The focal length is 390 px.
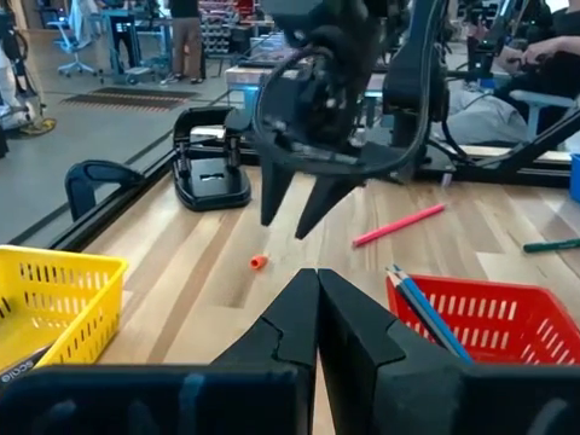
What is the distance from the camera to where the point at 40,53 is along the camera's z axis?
494.1 centimetres

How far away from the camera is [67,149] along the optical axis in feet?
10.582

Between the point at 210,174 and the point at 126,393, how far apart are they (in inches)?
21.03

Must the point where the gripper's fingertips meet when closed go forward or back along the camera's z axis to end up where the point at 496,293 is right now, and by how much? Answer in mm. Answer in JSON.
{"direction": "forward", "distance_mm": 167}

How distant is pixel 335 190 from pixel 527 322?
0.541 feet

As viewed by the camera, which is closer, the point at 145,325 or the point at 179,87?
the point at 145,325

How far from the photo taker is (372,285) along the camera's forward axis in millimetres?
363

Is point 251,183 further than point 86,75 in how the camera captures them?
No

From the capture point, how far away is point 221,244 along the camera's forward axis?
42.0 centimetres

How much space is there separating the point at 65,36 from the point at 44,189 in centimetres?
351.5

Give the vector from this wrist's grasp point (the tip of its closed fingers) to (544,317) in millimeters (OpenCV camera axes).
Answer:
(162, 47, 152)

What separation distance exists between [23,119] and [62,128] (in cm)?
31.8

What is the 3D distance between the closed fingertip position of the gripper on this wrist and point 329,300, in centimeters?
2.6

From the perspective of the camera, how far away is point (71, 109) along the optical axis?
14.175ft

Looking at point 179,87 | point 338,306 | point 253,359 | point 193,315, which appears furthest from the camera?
point 179,87

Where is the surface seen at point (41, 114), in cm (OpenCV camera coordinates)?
(-250.3, -104.1, 389.4)

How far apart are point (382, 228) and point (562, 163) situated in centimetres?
36.6

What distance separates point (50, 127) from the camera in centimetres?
362.7

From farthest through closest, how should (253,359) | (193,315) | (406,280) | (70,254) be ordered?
(193,315) > (70,254) > (406,280) > (253,359)

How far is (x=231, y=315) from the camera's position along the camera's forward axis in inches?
12.73

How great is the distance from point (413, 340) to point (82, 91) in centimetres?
588.7

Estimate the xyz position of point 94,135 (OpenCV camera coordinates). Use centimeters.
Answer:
(-177.3, -74.1, 352.5)

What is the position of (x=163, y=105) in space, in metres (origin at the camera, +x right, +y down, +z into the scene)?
(-1.471, -1.300, 4.540)

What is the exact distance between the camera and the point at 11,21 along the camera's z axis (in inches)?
139.04

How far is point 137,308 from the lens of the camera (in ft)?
1.073

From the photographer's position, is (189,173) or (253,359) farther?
(189,173)

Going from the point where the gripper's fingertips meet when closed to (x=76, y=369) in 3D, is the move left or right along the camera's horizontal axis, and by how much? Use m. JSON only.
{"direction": "left", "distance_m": 0.028}
